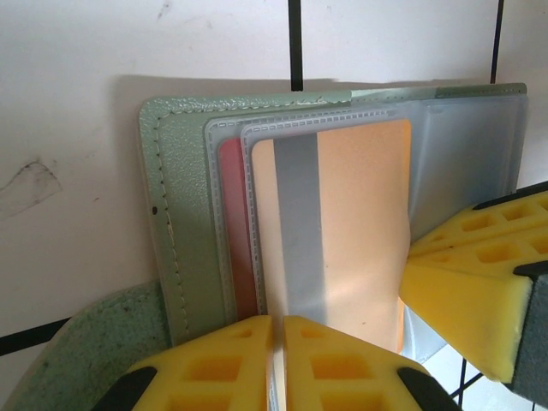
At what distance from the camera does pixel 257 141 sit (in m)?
0.080

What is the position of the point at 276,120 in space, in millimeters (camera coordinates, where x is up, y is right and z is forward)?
(21, 1, 82)

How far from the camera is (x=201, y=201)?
0.255ft

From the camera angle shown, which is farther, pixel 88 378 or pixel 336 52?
pixel 336 52

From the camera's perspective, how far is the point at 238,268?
0.276 feet

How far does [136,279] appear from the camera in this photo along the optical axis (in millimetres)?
77

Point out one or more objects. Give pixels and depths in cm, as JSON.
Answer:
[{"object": "tan card", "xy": [360, 223], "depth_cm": 10.0}, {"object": "card holder", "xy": [175, 215], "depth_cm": 7.6}, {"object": "red card", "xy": [232, 223], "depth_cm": 8.1}]

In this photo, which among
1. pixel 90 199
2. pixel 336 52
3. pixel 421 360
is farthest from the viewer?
pixel 421 360

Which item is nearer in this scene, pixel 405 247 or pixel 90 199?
pixel 90 199

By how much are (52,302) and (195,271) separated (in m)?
0.030

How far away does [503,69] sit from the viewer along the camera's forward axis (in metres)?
0.141

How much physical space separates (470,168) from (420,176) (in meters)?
0.031

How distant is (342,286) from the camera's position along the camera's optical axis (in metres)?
0.102

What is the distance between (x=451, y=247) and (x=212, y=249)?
0.077 meters

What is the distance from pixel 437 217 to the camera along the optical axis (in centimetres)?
12.4

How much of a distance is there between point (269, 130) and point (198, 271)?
0.038 meters

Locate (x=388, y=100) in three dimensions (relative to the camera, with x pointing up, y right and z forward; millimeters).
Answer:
(33, 35, 103)

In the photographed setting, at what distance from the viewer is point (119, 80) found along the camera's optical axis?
68 mm
